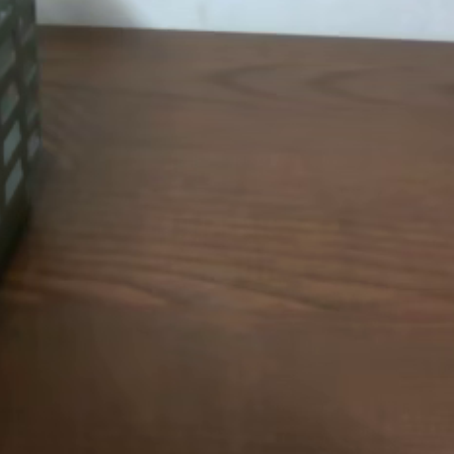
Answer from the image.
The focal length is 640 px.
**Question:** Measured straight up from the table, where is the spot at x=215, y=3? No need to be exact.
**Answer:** 27 millimetres.

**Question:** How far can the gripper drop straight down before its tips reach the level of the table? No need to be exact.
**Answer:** 169 millimetres.

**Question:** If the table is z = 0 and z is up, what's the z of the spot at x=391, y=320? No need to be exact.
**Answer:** 0 millimetres.

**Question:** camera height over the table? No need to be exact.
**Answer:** 248 millimetres.

